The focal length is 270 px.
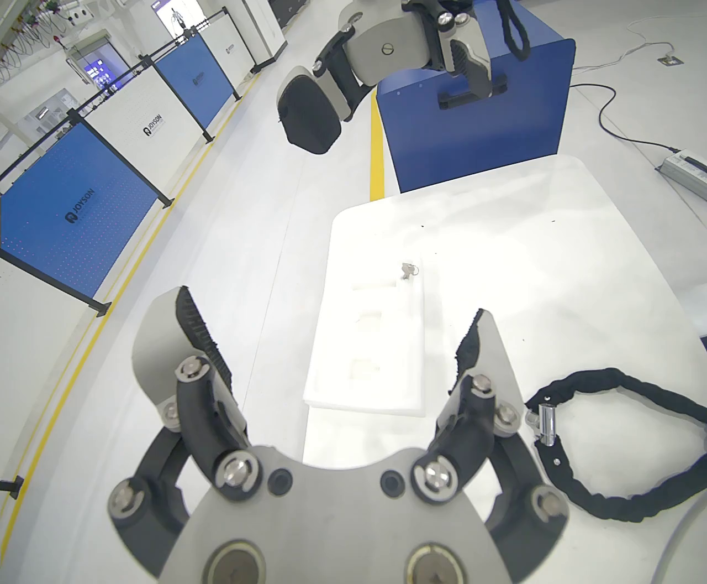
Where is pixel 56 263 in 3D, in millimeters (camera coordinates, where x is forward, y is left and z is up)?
(2092, 2407, 282)

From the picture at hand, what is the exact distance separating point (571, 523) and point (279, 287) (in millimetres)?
1503

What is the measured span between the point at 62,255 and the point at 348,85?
10.153ft

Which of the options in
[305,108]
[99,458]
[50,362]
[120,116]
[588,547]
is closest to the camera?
[305,108]

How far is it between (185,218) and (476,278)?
2.933 meters

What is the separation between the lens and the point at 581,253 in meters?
0.446

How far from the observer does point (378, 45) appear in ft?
0.578

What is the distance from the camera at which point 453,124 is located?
0.611 meters

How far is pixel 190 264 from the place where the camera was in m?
2.141

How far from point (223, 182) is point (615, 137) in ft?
10.257

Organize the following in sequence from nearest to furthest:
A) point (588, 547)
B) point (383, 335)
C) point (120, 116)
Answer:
point (588, 547)
point (383, 335)
point (120, 116)

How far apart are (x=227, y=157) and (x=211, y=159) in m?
0.390

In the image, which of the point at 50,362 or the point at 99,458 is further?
the point at 50,362

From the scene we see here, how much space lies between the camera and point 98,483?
1.343 meters

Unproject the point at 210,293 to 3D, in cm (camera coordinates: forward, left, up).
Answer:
(183.4, 89.1, 1.9)

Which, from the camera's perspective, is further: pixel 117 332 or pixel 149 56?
pixel 149 56

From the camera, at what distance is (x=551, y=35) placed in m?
0.474

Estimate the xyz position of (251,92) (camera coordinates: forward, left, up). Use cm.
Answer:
(443.1, 150.5, 355.0)

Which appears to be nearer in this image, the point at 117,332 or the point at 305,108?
the point at 305,108

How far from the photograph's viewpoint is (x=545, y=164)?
582 millimetres

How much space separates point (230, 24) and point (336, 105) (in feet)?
21.401

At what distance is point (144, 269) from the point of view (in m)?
2.448

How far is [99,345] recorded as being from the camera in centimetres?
205.9
